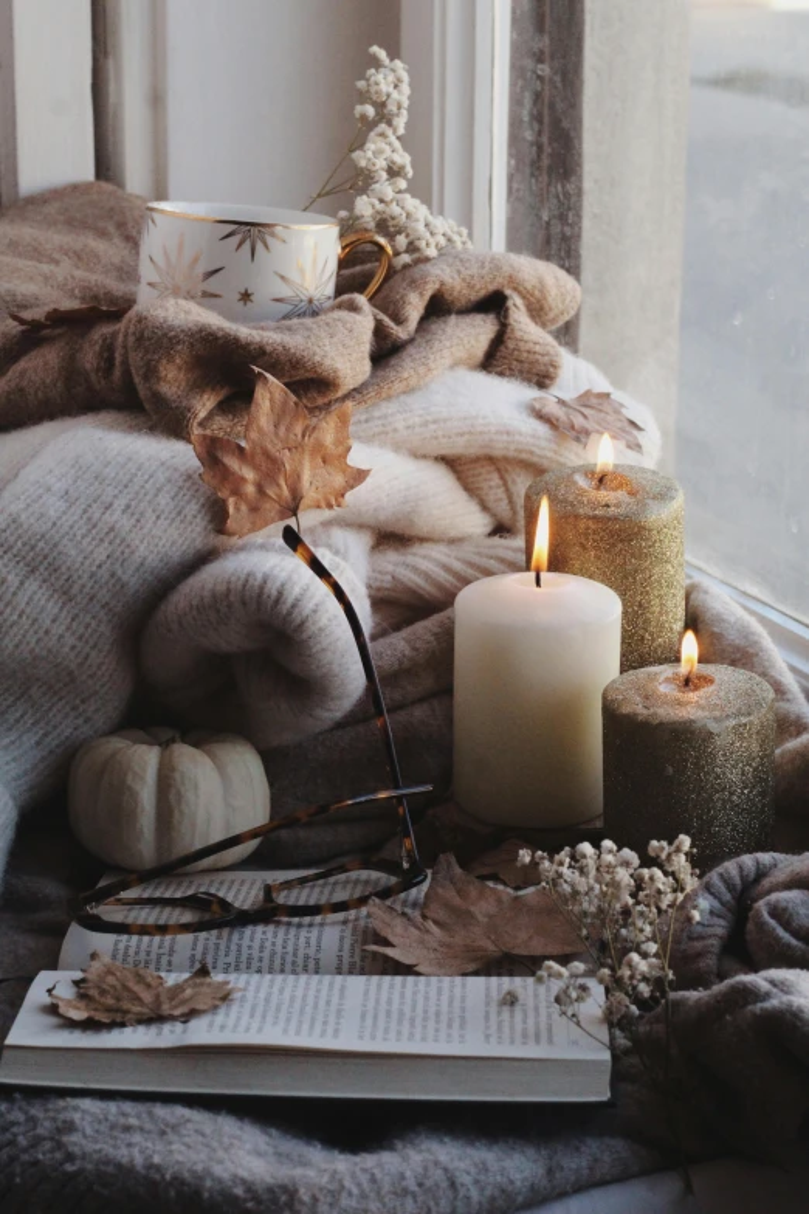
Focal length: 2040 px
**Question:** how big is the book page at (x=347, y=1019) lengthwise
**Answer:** 0.193 metres

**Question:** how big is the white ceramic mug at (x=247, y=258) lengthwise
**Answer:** 0.105 metres

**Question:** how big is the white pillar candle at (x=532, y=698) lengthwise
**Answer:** 0.101 metres

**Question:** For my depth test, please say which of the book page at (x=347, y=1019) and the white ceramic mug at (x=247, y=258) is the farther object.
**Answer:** The white ceramic mug

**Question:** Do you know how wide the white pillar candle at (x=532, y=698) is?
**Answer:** 0.058 metres

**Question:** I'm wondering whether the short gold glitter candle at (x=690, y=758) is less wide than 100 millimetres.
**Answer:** Yep

